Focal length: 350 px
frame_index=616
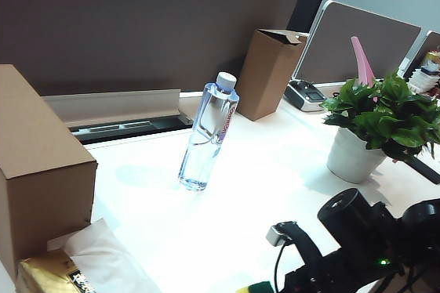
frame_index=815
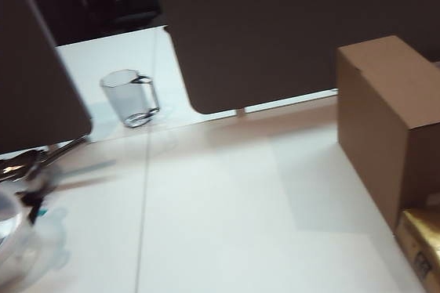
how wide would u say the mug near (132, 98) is Approximately 10.2 cm
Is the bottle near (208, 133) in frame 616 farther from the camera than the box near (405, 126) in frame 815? Yes
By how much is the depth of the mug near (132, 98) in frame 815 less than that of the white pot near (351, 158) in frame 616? 16.3 cm
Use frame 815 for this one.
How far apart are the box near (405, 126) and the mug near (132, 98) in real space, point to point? Approximately 57.1 cm
